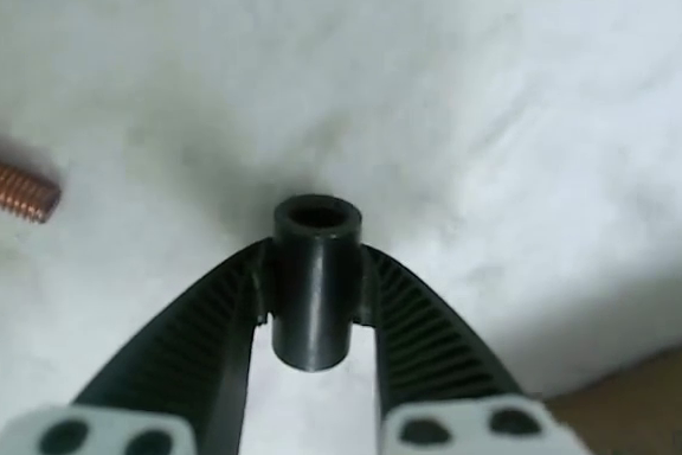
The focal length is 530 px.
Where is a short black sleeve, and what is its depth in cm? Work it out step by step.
Position in the image: (315, 290)
Endpoints: (321, 196), (321, 370)
Size in the image = 370 - 196 = 174 px
Real size ≈ 3.9 cm
Depth = focal length * real size / size in the image = 530 * 3.9 / 174 = 11.9 cm
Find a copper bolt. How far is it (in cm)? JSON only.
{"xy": [0, 184], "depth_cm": 11.0}
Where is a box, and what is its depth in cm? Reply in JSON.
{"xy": [645, 398], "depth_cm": 12.4}
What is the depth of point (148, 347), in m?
0.094
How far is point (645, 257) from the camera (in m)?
0.118
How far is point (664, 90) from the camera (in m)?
0.103
